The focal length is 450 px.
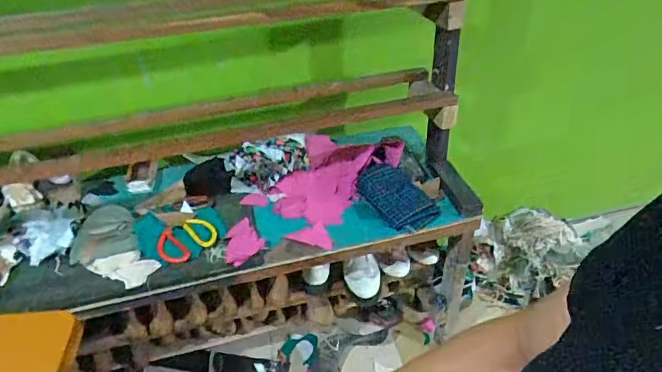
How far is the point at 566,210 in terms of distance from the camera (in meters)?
2.061

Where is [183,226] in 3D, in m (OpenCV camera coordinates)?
(-0.338, 0.093, 1.027)

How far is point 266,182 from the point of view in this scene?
1154mm

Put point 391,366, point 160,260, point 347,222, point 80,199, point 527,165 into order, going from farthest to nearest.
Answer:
point 527,165 > point 391,366 > point 80,199 > point 347,222 > point 160,260

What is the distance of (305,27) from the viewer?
41.89 inches

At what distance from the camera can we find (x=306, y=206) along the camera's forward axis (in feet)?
3.586

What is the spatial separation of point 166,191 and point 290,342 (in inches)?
26.51

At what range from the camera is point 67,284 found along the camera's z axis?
953 mm

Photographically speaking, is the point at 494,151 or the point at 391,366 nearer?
the point at 391,366

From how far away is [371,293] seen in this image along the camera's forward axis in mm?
1119

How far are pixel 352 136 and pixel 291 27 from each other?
0.367m

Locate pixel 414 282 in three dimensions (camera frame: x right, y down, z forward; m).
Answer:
(0.267, 0.309, 1.433)

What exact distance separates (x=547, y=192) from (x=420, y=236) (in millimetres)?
1185

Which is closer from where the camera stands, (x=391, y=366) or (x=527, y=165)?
(x=391, y=366)

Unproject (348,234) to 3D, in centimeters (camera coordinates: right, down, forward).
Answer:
(4.1, 11.1, 103.2)

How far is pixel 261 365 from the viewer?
1406mm

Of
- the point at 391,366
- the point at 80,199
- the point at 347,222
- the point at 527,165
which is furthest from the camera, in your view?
the point at 527,165

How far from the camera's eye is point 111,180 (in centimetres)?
122.2

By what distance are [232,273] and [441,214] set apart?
49.1cm

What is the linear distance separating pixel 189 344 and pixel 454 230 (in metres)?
0.815

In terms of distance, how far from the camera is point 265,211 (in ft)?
3.606

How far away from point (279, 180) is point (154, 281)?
38.9 centimetres

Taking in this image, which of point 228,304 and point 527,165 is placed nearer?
point 228,304
